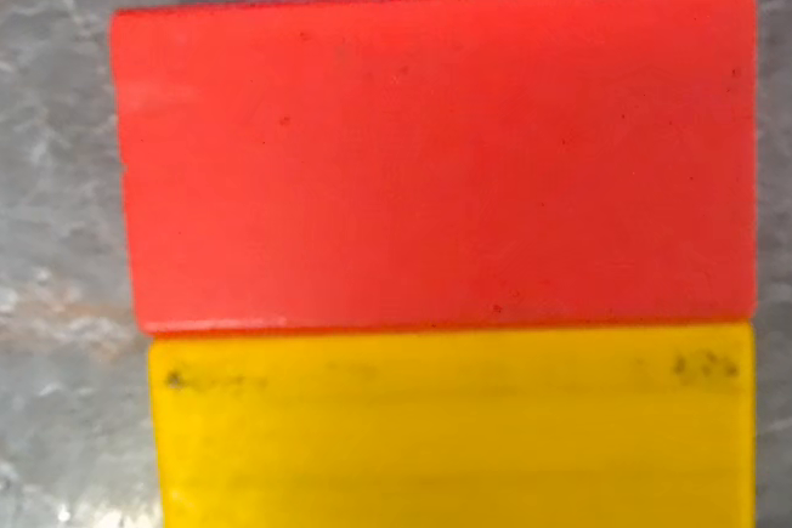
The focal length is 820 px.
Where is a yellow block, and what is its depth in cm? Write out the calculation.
Pixel: (519, 472)
Opposite edges: (161, 477), (752, 472)
Span in pixels = √((752 − 161)² + (477 − 472)²) = 591 px
Actual span ≈ 5.5 cm
Depth = focal length × actual span ÷ span in pixels = 820 × 5.5 ÷ 591 = 7.6 cm
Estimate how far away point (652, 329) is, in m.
0.07
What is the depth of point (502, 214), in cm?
7.2
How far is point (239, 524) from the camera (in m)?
0.08
